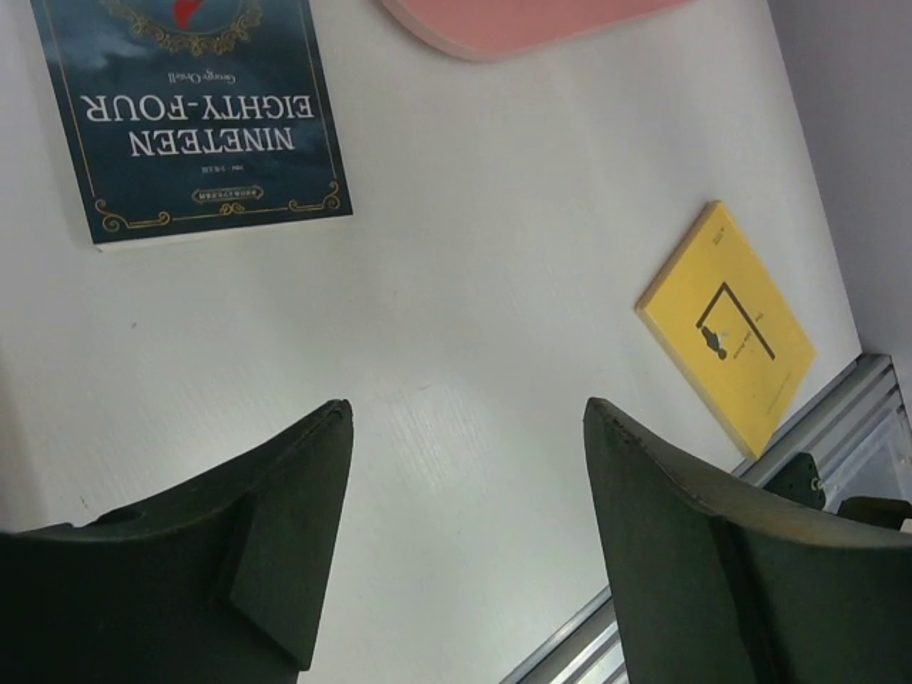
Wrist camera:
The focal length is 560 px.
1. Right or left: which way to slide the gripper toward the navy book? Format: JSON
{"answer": "left"}
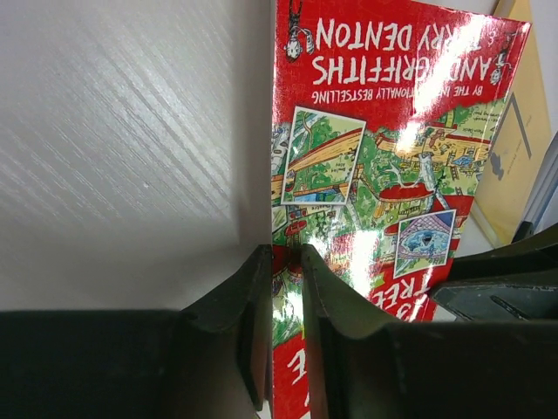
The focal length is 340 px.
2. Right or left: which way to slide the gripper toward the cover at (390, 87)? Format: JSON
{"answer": "right"}
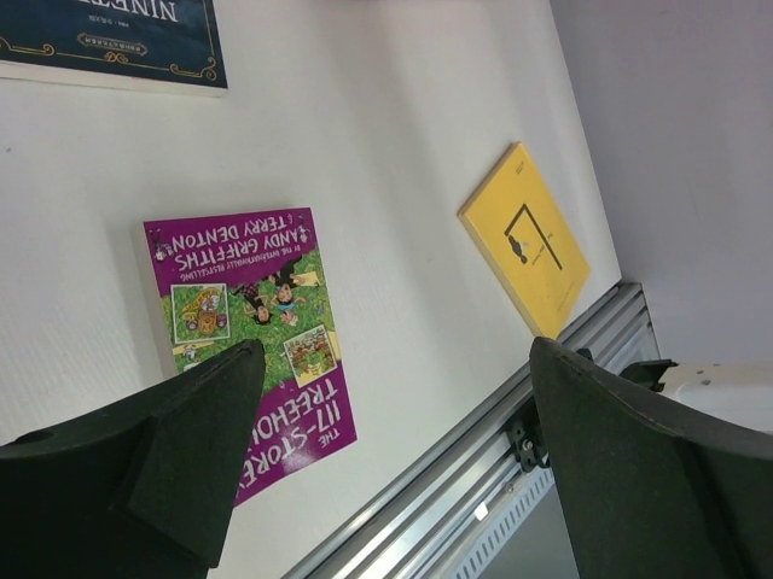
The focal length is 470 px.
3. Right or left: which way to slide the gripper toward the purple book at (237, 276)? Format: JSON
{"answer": "left"}
